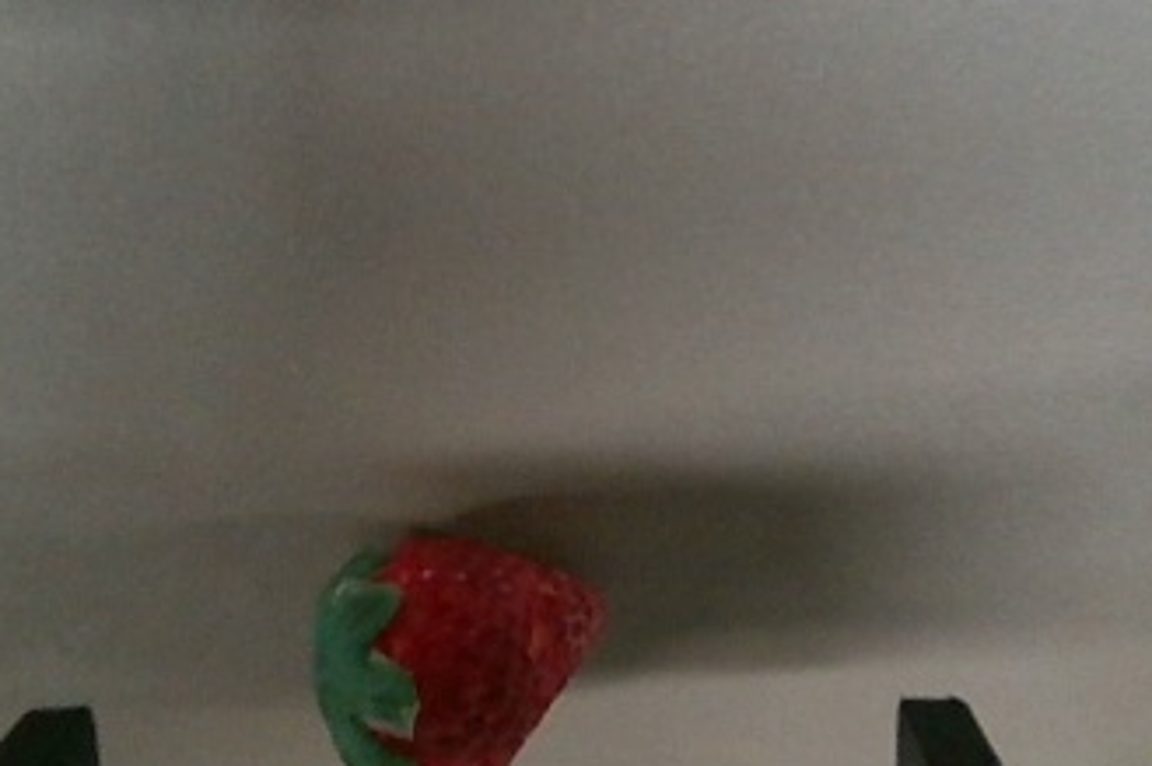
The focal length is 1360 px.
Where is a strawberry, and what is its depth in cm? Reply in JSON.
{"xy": [453, 638], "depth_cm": 16.6}
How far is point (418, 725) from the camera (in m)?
0.164
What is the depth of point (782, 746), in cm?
18.9
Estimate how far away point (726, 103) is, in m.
0.158
